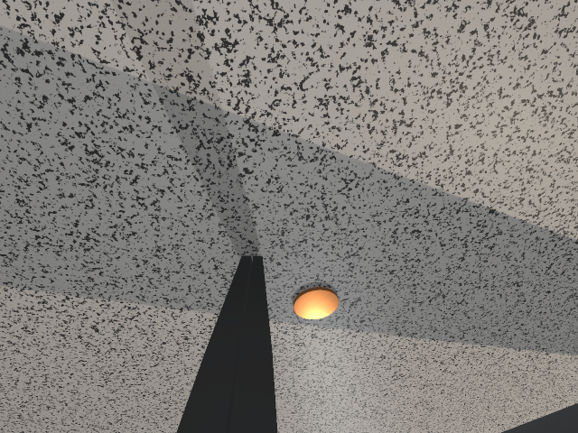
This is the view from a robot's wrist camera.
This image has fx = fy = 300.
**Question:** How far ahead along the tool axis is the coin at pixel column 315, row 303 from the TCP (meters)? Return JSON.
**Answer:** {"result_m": 0.007}

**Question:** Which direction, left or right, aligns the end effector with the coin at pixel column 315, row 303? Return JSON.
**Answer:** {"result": "right"}

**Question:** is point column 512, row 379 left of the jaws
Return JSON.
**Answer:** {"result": false}

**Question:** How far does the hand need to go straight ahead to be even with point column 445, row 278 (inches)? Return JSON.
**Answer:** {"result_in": 0.4}

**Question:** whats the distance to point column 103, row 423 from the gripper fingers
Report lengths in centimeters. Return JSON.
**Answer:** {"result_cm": 17.7}

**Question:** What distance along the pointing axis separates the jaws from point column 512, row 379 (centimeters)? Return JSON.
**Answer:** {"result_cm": 3.8}

